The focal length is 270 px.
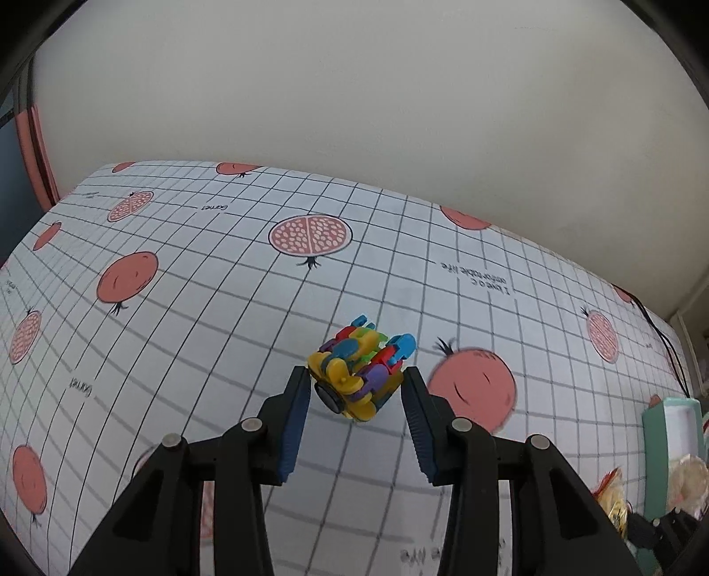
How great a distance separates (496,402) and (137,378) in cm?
23.5

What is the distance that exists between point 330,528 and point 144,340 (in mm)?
166

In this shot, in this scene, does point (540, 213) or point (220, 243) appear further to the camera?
point (540, 213)

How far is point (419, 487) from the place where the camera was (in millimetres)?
119

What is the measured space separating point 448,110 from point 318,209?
0.701ft

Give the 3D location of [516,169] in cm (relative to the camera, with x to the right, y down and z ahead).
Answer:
(22.0, -18.4, 28.7)

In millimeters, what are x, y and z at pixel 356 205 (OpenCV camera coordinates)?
(4, -102, 266)

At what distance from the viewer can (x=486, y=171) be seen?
0.306m

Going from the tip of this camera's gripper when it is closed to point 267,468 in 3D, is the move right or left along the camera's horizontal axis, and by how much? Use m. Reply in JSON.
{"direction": "left", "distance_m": 0.022}

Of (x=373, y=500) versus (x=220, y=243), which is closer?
(x=373, y=500)

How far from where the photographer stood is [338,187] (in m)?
0.285

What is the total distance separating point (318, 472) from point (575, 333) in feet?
0.826

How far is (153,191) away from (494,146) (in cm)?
45.0

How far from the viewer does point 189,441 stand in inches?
4.60

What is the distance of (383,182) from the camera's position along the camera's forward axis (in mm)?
361

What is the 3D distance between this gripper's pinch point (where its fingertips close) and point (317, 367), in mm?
30

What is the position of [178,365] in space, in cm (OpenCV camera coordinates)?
(-11.0, 3.8, 14.3)

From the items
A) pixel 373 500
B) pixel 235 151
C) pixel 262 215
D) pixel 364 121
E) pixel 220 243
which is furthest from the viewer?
pixel 235 151

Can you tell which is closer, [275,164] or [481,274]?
[481,274]

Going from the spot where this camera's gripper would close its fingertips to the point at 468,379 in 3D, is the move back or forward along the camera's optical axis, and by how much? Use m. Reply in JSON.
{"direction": "forward", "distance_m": 0.031}

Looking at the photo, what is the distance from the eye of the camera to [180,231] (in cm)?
21.8

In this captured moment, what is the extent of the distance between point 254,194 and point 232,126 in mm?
200

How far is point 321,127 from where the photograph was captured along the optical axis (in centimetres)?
32.1

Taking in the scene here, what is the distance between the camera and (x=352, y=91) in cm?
27.2

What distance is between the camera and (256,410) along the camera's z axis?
13.6 cm

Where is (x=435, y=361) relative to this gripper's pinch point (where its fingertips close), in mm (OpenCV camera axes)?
(53, 2, 37)

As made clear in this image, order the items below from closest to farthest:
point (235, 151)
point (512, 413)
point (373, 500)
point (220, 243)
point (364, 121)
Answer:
point (373, 500) < point (512, 413) < point (220, 243) < point (364, 121) < point (235, 151)
